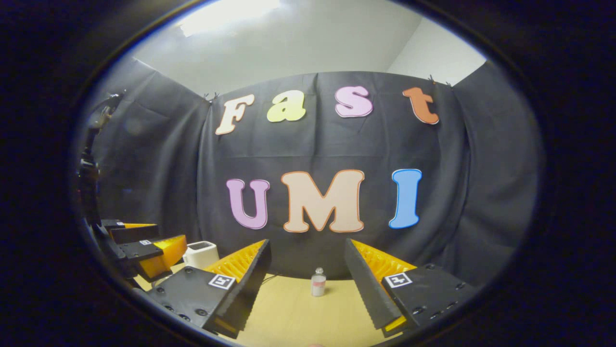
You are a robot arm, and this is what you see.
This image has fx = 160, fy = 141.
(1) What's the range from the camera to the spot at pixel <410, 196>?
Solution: 582 mm
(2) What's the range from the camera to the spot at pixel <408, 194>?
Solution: 585 mm
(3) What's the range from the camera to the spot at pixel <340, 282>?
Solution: 607 mm
